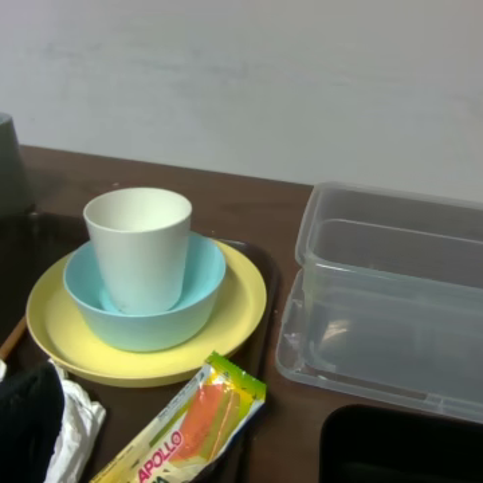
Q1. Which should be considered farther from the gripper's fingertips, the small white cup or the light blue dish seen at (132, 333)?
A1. The small white cup.

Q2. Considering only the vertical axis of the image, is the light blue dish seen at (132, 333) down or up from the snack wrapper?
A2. Up.

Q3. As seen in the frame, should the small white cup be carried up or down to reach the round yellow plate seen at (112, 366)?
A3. Down.

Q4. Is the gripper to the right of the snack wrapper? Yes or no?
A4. Yes.

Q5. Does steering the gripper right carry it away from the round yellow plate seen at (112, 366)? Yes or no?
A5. Yes.

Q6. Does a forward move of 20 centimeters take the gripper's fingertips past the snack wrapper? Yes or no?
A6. Yes.

